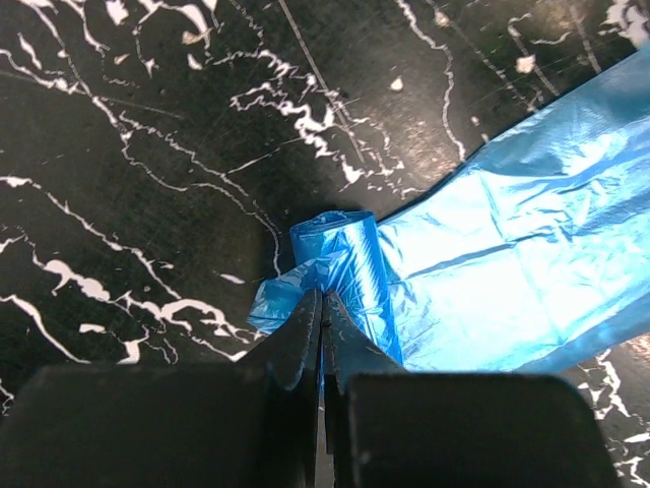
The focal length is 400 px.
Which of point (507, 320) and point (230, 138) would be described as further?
point (507, 320)

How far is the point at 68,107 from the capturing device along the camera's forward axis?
0.489 feet

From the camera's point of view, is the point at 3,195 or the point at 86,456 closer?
the point at 86,456

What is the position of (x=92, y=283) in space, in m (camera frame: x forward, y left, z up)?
(0.171, 0.101, -0.015)

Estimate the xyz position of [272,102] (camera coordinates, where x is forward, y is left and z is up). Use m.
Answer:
(0.150, 0.020, 0.055)

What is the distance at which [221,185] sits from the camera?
0.159 metres

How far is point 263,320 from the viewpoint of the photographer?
0.166m

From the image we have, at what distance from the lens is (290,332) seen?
99mm

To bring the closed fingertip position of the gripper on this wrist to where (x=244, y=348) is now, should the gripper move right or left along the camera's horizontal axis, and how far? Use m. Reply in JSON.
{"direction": "left", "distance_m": 0.036}

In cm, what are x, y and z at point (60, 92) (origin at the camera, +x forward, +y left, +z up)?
(14.7, 10.0, 5.9)

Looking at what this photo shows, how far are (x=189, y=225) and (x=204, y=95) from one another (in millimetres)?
52

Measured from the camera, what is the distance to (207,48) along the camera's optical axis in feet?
0.472

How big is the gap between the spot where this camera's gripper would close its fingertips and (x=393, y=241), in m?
0.041

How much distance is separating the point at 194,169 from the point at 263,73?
0.046 meters

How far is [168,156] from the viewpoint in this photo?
155 millimetres

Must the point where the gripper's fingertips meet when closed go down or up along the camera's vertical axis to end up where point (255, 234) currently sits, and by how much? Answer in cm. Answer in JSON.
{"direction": "up", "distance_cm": 2.5}

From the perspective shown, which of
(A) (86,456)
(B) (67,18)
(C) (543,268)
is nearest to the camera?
(A) (86,456)

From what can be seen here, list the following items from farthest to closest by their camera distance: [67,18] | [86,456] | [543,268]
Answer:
[543,268]
[67,18]
[86,456]

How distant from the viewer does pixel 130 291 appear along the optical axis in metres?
0.172

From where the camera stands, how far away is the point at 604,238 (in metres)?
0.169

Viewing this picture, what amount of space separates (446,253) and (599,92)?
8.5cm

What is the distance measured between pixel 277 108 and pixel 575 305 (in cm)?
15.6

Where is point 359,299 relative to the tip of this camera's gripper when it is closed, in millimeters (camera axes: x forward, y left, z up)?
(2, -14, 0)

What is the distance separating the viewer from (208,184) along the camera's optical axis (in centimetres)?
15.9

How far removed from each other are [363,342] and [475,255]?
0.096 metres

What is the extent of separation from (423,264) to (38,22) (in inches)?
6.77

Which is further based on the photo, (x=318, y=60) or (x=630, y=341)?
(x=630, y=341)
